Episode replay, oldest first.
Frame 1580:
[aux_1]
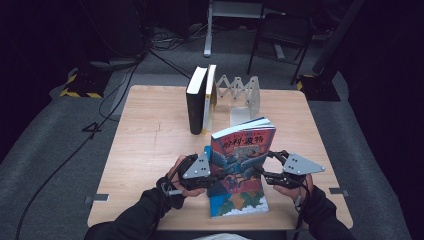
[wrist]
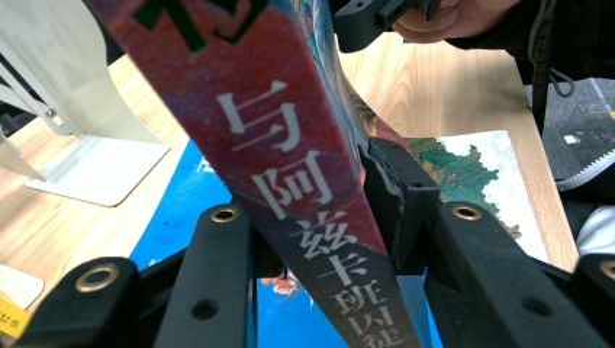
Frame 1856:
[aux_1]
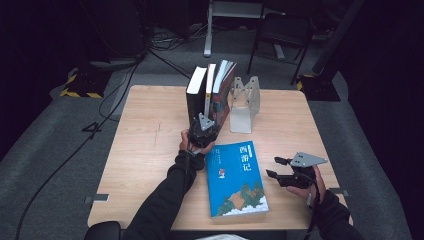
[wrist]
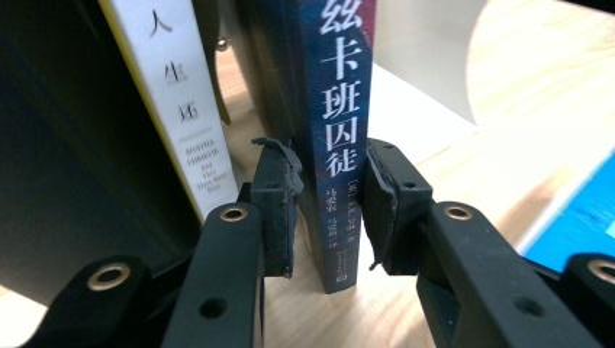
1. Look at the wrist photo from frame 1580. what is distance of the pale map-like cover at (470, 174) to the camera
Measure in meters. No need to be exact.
0.21 metres
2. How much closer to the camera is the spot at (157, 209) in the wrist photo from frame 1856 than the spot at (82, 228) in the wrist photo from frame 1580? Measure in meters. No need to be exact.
0.17 metres
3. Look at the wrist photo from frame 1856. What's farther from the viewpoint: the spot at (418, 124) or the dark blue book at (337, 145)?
the spot at (418, 124)
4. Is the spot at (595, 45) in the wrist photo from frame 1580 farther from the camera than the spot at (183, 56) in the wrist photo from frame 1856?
yep
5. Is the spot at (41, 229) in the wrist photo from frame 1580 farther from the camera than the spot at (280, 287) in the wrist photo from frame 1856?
yep
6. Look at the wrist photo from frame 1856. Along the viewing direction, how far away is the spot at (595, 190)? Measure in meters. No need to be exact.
0.13 metres
